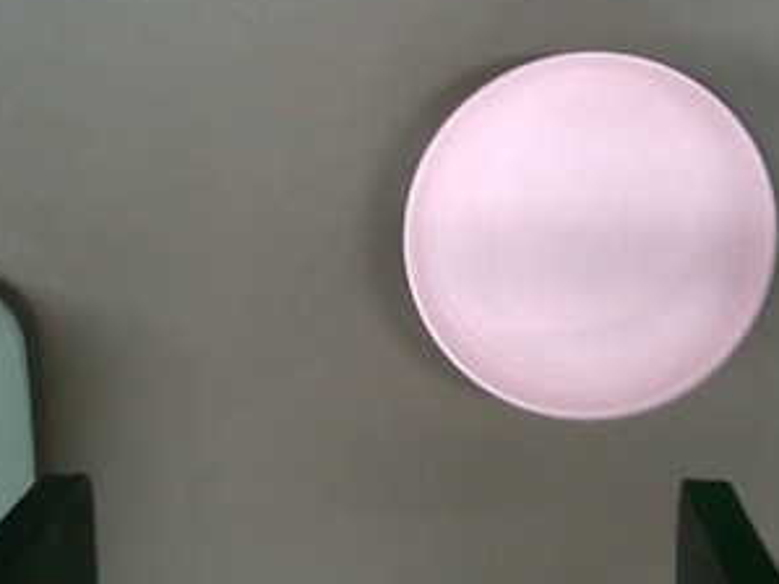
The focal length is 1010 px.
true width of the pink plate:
20.2 cm
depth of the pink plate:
56.3 cm
